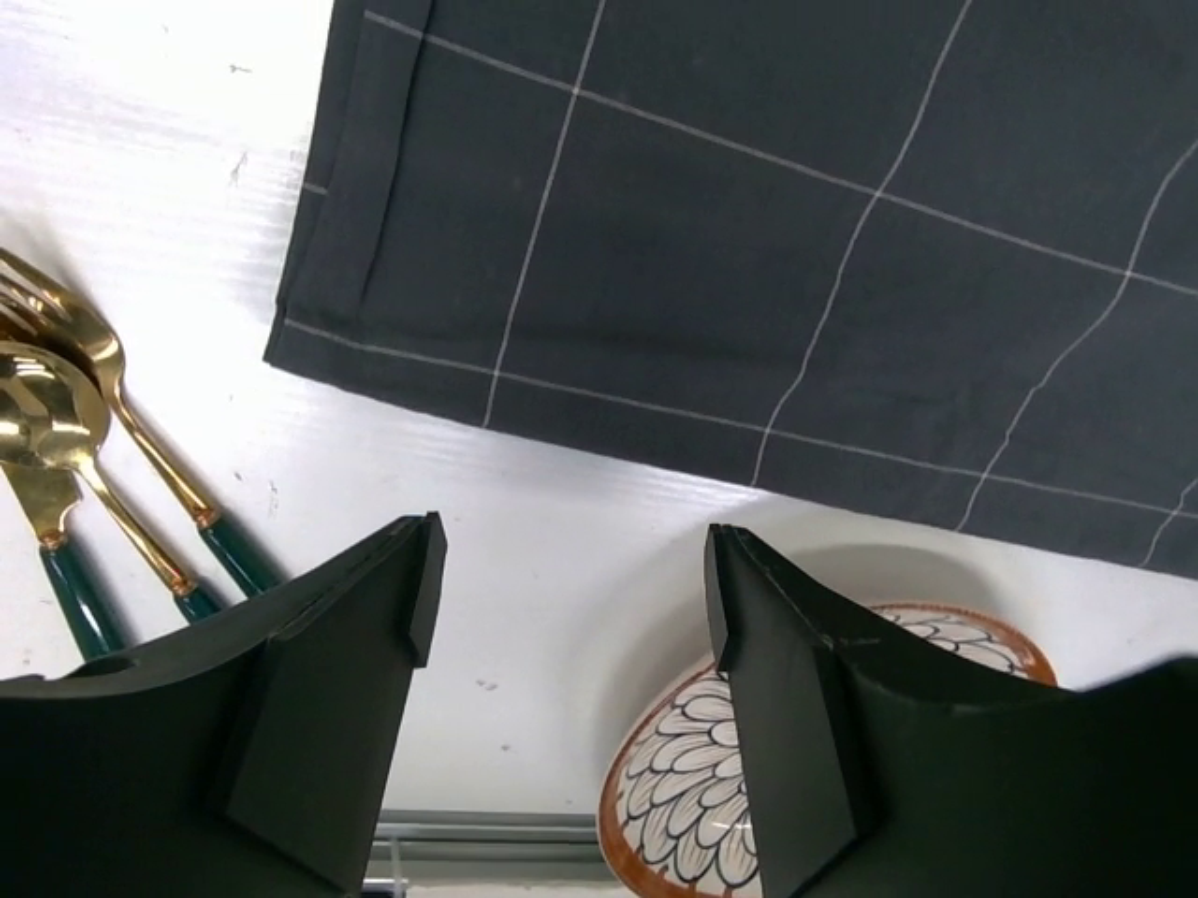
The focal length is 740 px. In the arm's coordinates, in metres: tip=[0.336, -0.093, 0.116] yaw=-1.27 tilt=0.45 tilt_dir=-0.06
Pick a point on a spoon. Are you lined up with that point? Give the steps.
Spoon: at (57, 420)
Going straight down, the gripper lands at: (531, 368)
Error right in the image ≈ -0.143 m
Error up in the image ≈ -0.007 m
Image right, in the arm's axes = (cos(yaw), sin(yaw)) = (cos(-1.27), sin(-1.27)) = (0.296, -0.955)
Image up, in the arm's axes = (-sin(yaw), cos(yaw)) = (0.955, 0.296)
Move = error right * image right + error up * image up = -0.143 * (0.296, -0.955) + (-0.007) * (0.955, 0.296) = (-0.049, 0.134) m
New position = tip + move = (0.336, -0.093) + (-0.049, 0.134) = (0.287, 0.041) m
Distance to move = sqrt((-0.049)^2 + 0.134^2) = 0.143 m
Lined up (within 0.02 m)? 0.143 >= 0.02, so no
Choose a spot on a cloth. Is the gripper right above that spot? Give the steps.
Cloth: at (858, 253)
Going straight down, the gripper lands at: (531, 368)
Error right in the image ≈ 0.106 m
Error up in the image ≈ 0.035 m
Image right, in the arm's axes = (cos(yaw), sin(yaw)) = (cos(-1.27), sin(-1.27)) = (0.296, -0.955)
Image up, in the arm's axes = (-sin(yaw), cos(yaw)) = (0.955, 0.296)
Move = error right * image right + error up * image up = 0.106 * (0.296, -0.955) + 0.035 * (0.955, 0.296) = (0.065, -0.091) m
New position = tip + move = (0.336, -0.093) + (0.065, -0.091) = (0.401, -0.184) m
Distance to move = sqrt(0.065^2 + (-0.091)^2) = 0.112 m
Lined up (within 0.02 m)? 0.112 >= 0.02, so no
